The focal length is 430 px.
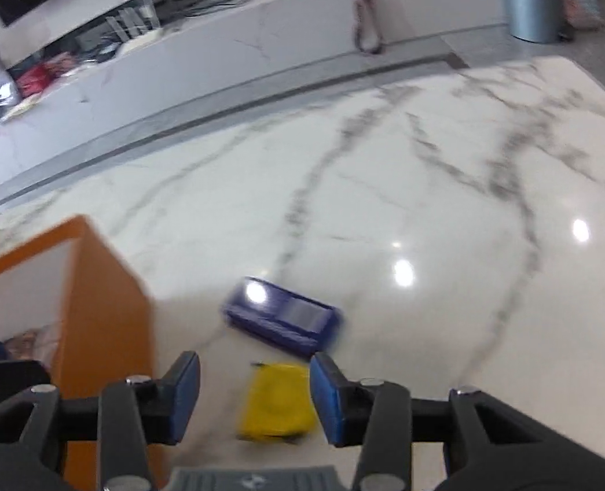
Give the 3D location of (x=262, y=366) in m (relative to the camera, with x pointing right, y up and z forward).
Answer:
(-0.026, -0.081, 0.282)

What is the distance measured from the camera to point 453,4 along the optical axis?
142.5cm

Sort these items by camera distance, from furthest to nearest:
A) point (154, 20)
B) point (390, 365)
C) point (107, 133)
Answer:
point (107, 133) > point (154, 20) > point (390, 365)

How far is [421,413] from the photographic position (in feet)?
0.275

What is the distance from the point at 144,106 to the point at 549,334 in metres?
1.774

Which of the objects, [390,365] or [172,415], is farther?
[390,365]

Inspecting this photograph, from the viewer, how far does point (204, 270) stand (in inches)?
15.31

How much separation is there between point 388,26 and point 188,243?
143.8cm

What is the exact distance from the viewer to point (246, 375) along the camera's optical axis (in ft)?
0.992

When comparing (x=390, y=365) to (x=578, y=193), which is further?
(x=578, y=193)

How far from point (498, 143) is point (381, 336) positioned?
0.241 metres

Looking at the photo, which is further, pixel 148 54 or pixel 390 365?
pixel 148 54

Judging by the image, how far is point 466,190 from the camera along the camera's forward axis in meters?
0.366

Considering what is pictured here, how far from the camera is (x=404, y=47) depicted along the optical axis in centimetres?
150.2

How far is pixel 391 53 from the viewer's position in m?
1.498

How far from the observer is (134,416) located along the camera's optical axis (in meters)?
0.074

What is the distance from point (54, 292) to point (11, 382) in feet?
0.885

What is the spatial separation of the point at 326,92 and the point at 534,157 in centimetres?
113.3

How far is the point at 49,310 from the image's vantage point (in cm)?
35.5

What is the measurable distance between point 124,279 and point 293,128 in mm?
289

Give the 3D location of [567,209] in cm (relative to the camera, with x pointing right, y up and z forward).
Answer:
(22.5, 3.1, 31.8)

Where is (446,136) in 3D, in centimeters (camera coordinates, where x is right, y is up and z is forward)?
(15.1, 11.2, 42.5)

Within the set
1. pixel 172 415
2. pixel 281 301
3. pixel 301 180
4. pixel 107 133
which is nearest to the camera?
pixel 172 415
